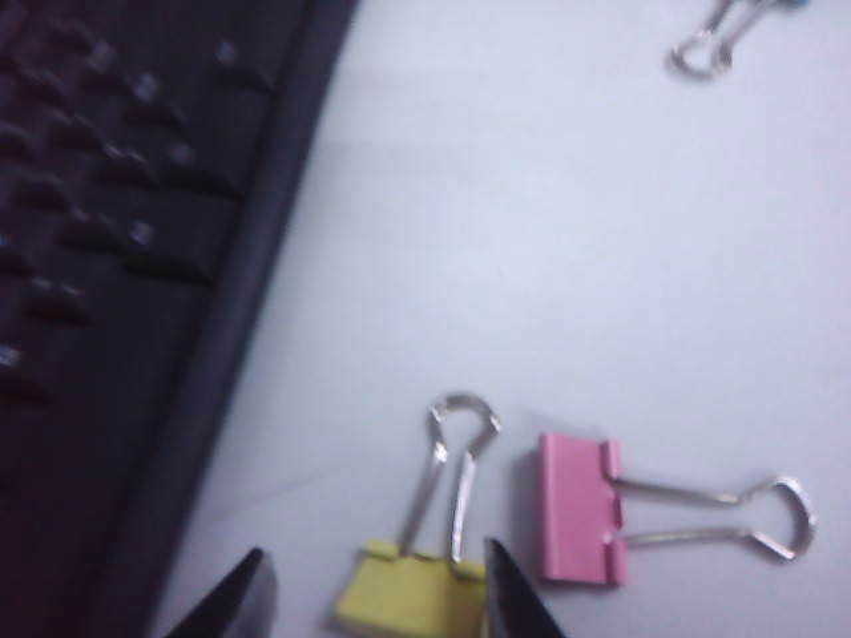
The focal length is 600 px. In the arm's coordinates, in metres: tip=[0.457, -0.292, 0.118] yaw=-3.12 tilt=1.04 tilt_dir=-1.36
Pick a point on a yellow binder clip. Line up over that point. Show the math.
Yellow binder clip: at (406, 592)
Spot straight below the gripper: (412, 575)
Error right in the image ≈ -0.001 m
Error up in the image ≈ -0.003 m
Image right, in the arm's axes = (cos(yaw), sin(yaw)) = (cos(-3.12), sin(-3.12)) = (-1.000, -0.022)
Image up, in the arm's axes = (-sin(yaw), cos(yaw)) = (0.022, -1.000)
Move = error right × image right + error up × image up = -0.001 × (-1.000, -0.022) + (-0.003) × (0.022, -1.000) = (0.001, 0.003) m
New position = tip + move = (0.457, -0.292) + (0.001, 0.003) = (0.458, -0.289) m
Length of the move = √(0.001² + 0.003²) = 0.003 m
Lined up before the move (within 0.02 m)? 0.003 < 0.02, so yes
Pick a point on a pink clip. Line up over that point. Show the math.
Pink clip: at (580, 501)
Spot straight below the gripper: (412, 575)
Error right in the image ≈ 0.031 m
Error up in the image ≈ 0.011 m
Image right, in the arm's axes = (cos(yaw), sin(yaw)) = (cos(-3.12), sin(-3.12)) = (-1.000, -0.022)
Image up, in the arm's axes = (-sin(yaw), cos(yaw)) = (0.022, -1.000)
Move = error right × image right + error up × image up = 0.031 × (-1.000, -0.022) + 0.011 × (0.022, -1.000) = (-0.031, -0.012) m
New position = tip + move = (0.457, -0.292) + (-0.031, -0.012) = (0.426, -0.304) m
Length of the move = √((-0.031)² + (-0.012)²) = 0.033 m
Lined up before the move (within 0.02 m)? 0.033 ≥ 0.02, so no
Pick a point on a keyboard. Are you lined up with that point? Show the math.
Keyboard: at (157, 118)
Spot straight below the gripper: (412, 575)
Error right in the image ≈ -0.060 m
Error up in the image ≈ 0.101 m
Image right, in the arm's axes = (cos(yaw), sin(yaw)) = (cos(-3.12), sin(-3.12)) = (-1.000, -0.022)
Image up, in the arm's axes = (-sin(yaw), cos(yaw)) = (0.022, -1.000)
Move = error right × image right + error up × image up = -0.060 × (-1.000, -0.022) + 0.101 × (0.022, -1.000) = (0.062, -0.100) m
New position = tip + move = (0.457, -0.292) + (0.062, -0.100) = (0.519, -0.392) m
Length of the move = √(0.062² + (-0.100)²) = 0.118 m
Lined up (within 0.02 m)? 0.118 ≥ 0.02, so no
